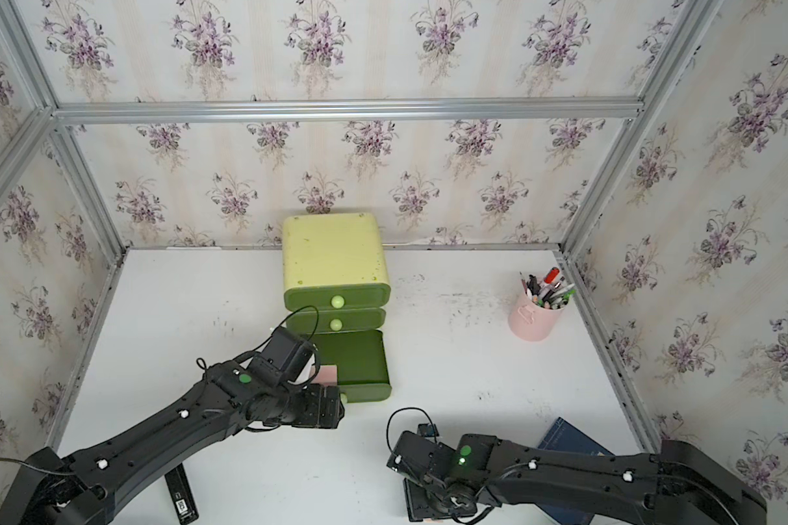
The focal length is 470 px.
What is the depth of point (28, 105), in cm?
91.5
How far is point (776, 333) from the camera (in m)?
0.742
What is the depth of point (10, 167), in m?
0.809
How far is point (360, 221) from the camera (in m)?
0.969
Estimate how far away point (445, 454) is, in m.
0.662
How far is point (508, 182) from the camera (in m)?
1.140
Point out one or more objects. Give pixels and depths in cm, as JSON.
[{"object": "pens in cup", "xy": [551, 291], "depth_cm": 101.2}]
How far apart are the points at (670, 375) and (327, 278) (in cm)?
71.6
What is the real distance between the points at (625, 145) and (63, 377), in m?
1.325
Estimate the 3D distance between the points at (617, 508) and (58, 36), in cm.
110.6
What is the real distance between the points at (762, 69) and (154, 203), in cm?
119.1
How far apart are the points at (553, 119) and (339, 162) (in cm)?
46.8
